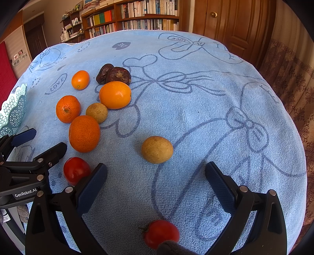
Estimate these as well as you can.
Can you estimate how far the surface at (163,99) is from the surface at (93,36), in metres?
2.152 m
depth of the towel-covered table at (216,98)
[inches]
6.5 in
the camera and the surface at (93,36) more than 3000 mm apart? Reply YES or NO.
NO
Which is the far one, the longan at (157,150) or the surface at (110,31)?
the surface at (110,31)
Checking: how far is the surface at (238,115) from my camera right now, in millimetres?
139 mm
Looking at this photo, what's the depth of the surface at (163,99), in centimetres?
16.1 cm
